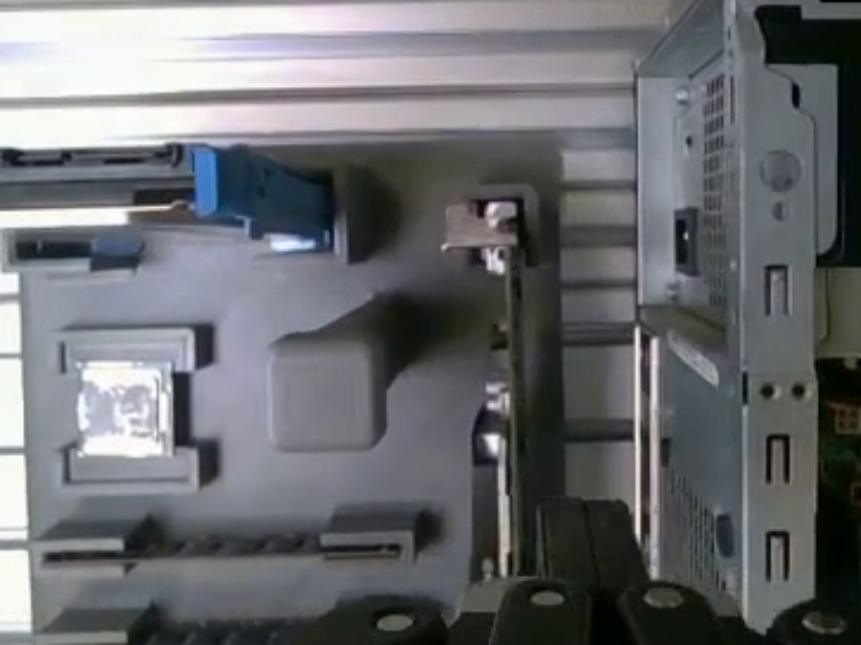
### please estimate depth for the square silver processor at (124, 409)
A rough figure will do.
36 centimetres

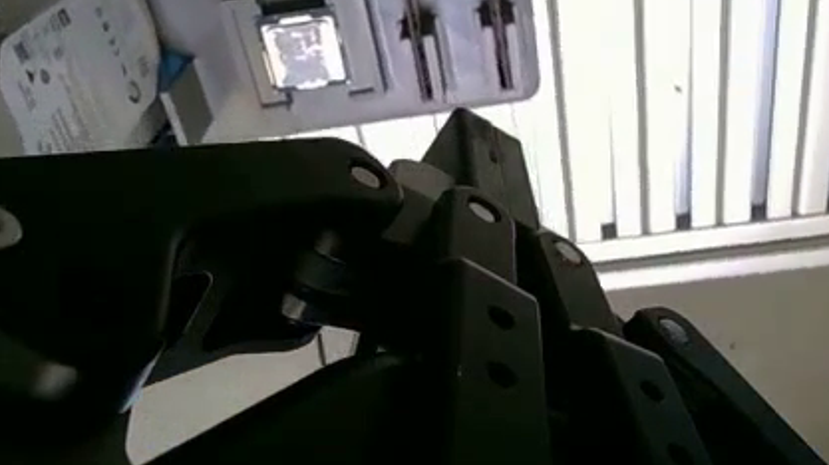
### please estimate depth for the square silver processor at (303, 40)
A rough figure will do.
35 centimetres

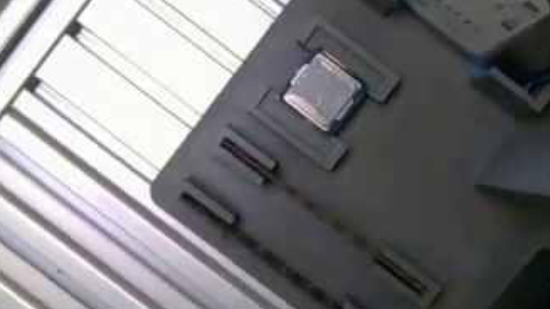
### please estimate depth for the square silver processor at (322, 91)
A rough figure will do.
36 centimetres

